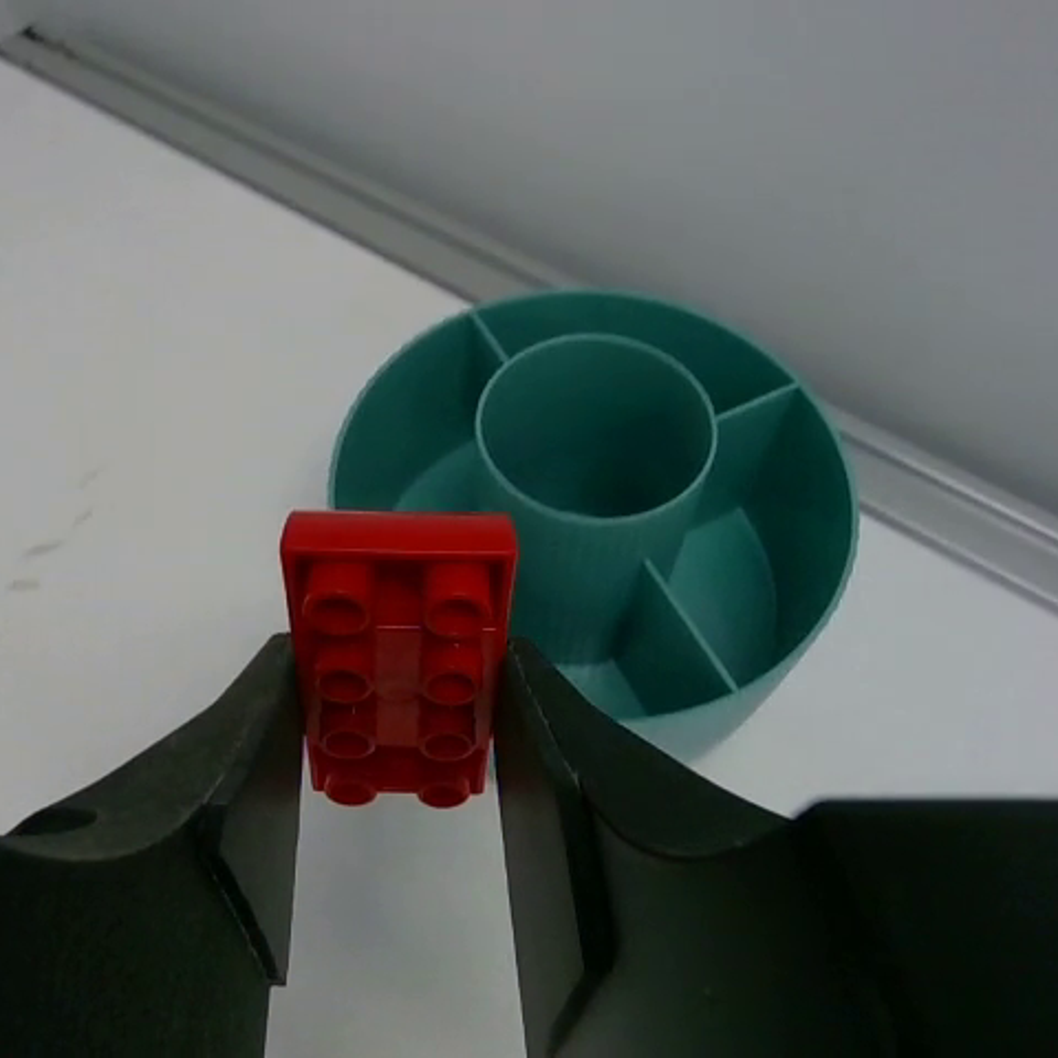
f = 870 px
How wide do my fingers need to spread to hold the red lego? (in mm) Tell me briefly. The real-world width of the red lego is close to 31 millimeters.
